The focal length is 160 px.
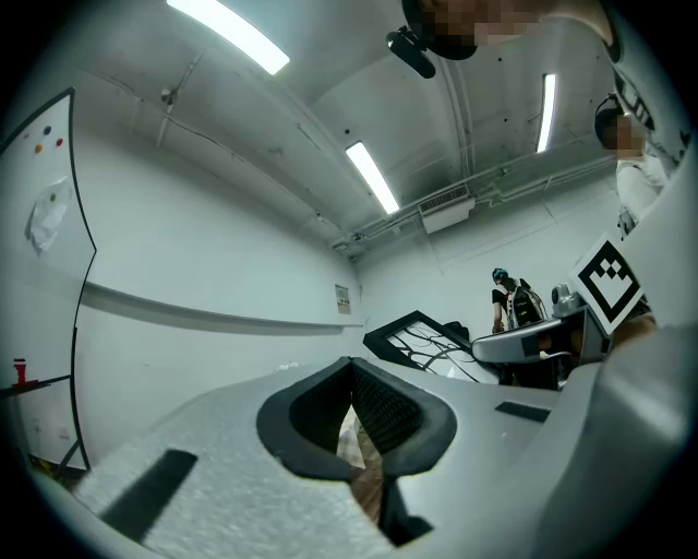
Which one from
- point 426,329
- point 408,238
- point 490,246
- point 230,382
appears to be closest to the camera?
point 426,329

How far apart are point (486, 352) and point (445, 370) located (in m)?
0.06

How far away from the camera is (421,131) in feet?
5.57

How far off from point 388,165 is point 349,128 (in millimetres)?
819

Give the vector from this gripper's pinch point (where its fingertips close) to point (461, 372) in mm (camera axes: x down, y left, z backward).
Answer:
(45, -109, -23)

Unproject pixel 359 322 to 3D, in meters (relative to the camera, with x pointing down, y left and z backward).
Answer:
(0.917, -0.244, -3.170)

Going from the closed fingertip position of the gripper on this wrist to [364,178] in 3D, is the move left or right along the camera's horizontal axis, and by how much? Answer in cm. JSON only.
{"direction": "right", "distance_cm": 19.6}

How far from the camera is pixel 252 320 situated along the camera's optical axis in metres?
1.63

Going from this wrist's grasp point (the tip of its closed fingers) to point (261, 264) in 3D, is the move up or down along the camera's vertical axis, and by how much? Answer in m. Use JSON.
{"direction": "up", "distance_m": 0.187}

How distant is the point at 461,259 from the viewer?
8.448 ft

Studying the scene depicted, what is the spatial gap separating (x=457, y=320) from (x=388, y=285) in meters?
1.42

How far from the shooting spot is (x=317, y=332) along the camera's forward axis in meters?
2.37

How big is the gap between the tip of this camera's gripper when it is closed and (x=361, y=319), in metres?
3.28

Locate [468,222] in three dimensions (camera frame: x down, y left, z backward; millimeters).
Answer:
(-1026, -2302, -2626)

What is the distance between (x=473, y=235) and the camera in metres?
2.52

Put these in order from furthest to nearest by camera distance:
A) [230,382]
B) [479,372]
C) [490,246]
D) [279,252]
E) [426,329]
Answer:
[490,246], [279,252], [230,382], [426,329], [479,372]

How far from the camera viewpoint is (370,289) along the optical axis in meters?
3.45

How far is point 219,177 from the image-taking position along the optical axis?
1.56 metres

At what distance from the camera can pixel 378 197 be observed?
78.32 inches

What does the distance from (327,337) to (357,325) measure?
0.82m

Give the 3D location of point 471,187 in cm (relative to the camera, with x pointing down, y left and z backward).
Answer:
(-156.5, -219.0, -227.4)

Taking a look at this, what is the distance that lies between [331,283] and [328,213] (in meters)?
1.20

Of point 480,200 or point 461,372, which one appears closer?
point 461,372

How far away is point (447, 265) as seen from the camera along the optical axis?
269.4 cm

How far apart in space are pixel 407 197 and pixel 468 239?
137.1 cm

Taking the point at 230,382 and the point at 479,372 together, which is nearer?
the point at 479,372

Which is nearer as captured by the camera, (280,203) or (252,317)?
(252,317)
